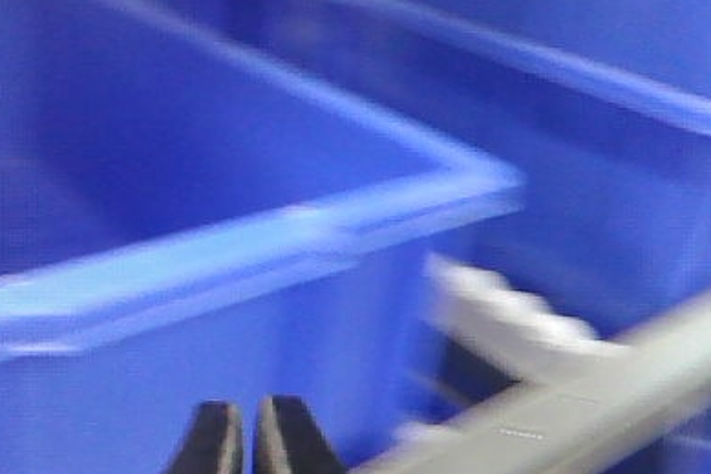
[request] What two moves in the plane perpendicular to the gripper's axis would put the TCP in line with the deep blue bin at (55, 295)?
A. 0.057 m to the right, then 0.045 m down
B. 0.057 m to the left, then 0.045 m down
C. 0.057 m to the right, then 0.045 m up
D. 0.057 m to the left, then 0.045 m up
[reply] B.
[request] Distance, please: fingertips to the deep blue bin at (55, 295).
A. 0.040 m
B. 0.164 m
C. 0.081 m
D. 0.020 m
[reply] B.
